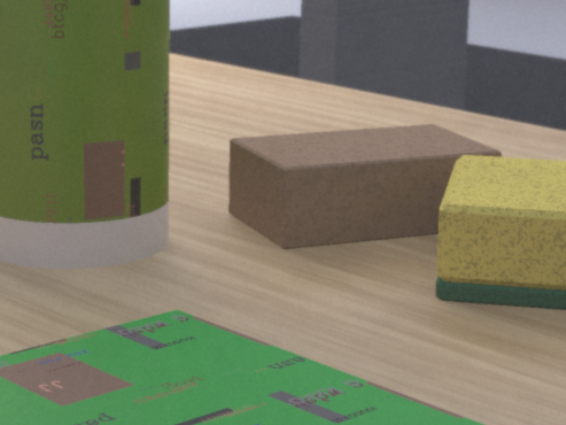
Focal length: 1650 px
point-to-point distance the box at pixel (344, 183)–point (495, 134) (inches): 8
point (443, 288) z-depth (inches): 20
closest to lens, point (495, 134) or point (429, 221): point (429, 221)
